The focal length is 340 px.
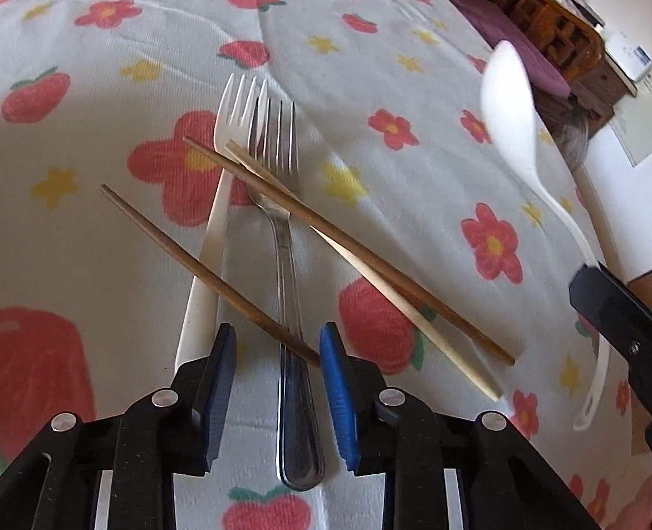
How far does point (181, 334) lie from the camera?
122 mm

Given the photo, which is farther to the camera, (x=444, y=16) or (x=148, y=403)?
(x=444, y=16)

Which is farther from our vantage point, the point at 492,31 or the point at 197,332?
the point at 492,31

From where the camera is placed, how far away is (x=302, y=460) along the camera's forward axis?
119 millimetres

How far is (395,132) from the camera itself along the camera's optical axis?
206 millimetres

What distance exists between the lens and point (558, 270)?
221mm

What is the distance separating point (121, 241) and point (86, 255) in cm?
1.7

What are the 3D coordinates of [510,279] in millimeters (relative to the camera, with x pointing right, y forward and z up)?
(117, 195, -10)

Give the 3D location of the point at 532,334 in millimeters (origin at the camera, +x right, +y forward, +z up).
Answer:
(133, 187, -45)

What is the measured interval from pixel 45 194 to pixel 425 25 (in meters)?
0.394

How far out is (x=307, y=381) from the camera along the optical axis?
13.3cm

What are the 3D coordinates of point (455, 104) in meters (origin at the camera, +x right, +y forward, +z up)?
(0.112, 0.249, 0.130)

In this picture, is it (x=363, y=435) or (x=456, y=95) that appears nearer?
(x=363, y=435)

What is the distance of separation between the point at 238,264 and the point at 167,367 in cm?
5.2

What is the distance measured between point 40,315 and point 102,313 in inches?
1.17

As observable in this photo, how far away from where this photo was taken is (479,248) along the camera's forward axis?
194mm

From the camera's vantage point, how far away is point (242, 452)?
114 millimetres

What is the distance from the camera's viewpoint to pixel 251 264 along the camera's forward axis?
0.142 meters

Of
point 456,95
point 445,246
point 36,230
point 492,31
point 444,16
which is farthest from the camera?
point 492,31

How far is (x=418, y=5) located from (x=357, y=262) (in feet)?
1.278

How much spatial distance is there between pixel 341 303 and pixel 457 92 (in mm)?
229

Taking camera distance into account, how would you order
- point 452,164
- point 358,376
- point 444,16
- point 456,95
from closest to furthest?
1. point 358,376
2. point 452,164
3. point 456,95
4. point 444,16

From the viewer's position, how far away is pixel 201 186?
5.81 inches
